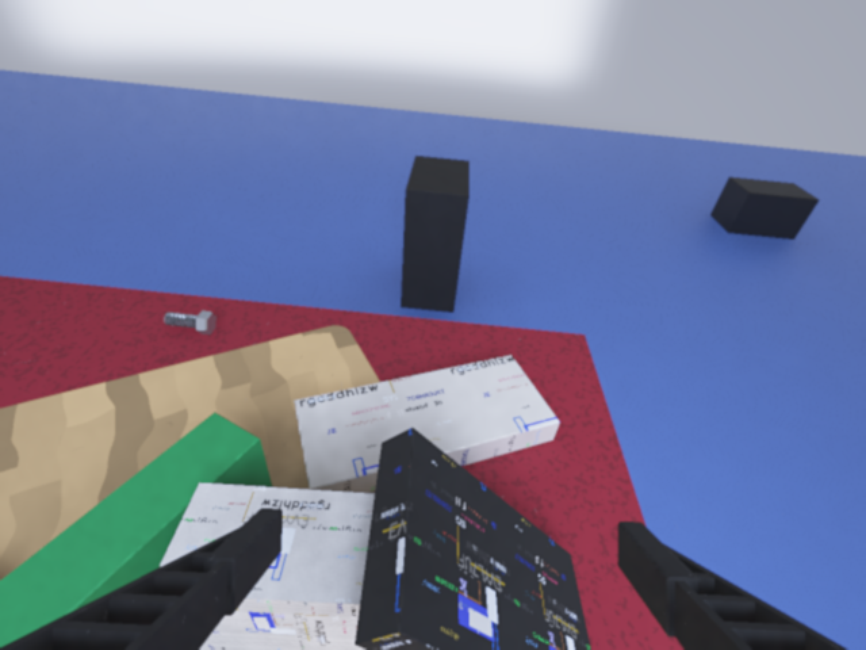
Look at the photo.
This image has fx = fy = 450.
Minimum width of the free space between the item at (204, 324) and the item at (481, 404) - 13.4 centimetres
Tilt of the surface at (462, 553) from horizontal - 47°
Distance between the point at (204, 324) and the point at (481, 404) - 25.5 centimetres
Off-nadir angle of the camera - 52°
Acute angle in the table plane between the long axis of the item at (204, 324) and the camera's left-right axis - 5°
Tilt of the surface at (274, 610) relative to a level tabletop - 90°
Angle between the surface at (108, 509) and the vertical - 90°
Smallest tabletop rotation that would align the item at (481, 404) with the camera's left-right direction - 20°
